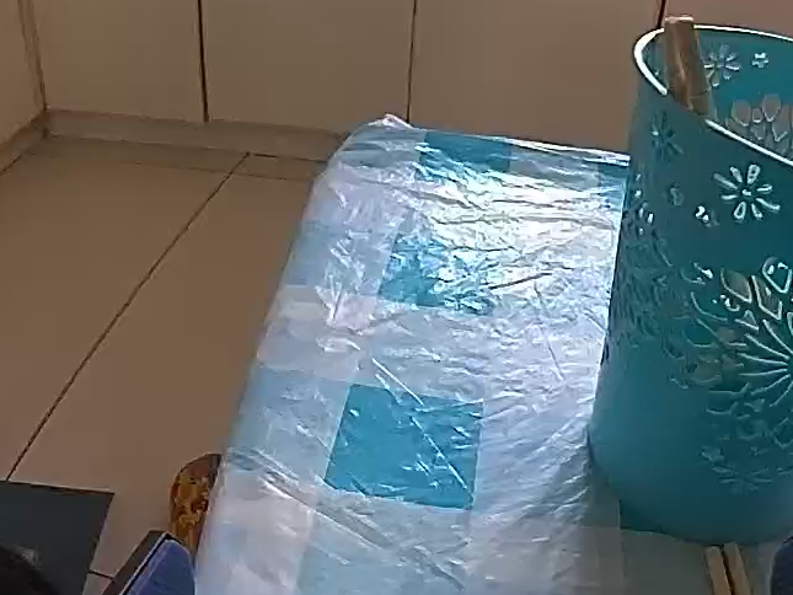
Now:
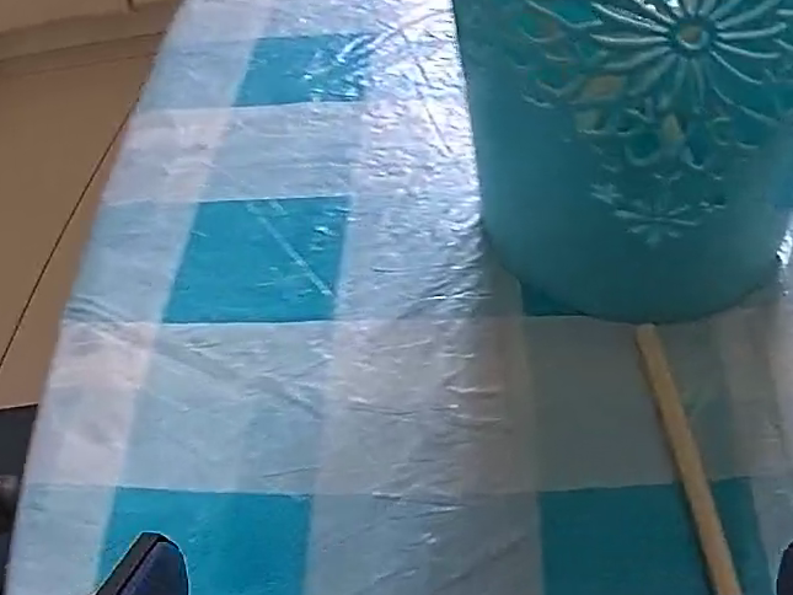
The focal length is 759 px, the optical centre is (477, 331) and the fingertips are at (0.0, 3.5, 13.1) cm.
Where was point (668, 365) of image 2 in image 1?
[727, 580]
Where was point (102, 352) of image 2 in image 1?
[269, 501]
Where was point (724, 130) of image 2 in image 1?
out of view
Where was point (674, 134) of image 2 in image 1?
[773, 423]
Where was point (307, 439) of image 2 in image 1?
out of view
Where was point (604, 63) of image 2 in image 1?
[739, 371]
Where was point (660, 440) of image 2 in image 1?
out of view
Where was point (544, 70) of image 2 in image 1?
[692, 364]
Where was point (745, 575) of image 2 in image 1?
out of view
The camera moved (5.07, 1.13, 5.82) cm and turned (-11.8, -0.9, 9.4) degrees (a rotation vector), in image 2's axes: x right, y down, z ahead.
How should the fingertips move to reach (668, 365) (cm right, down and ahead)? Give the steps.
In image 1: (727, 580)
Lens distortion: too large to triangulate
Depth: about 20.8 cm
Right of the camera = (x - centre x) * depth / focal length = (668 - 477) * 20.8 / 759 = 5.2 cm
Down from the camera = (y - centre y) * depth / focal length = (365 - 331) * 20.8 / 759 = 0.9 cm
From the fingertips = (right, down, depth) - fingertips = (5.2, 0.9, 20.8) - (0.0, 3.5, 13.1) = (5.2, -2.6, 7.7) cm
Between the fingers? no
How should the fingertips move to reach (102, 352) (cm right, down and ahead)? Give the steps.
In image 1: (269, 501)
Lens distortion: too large to triangulate
Depth: about 21.3 cm
Right of the camera: about -11.5 cm
Down from the camera: about 0.6 cm
From the fingertips = (right, down, depth) - fingertips = (-11.5, 0.6, 21.3) - (0.0, 3.5, 13.1) = (-11.5, -2.9, 8.2) cm
Between the fingers? no
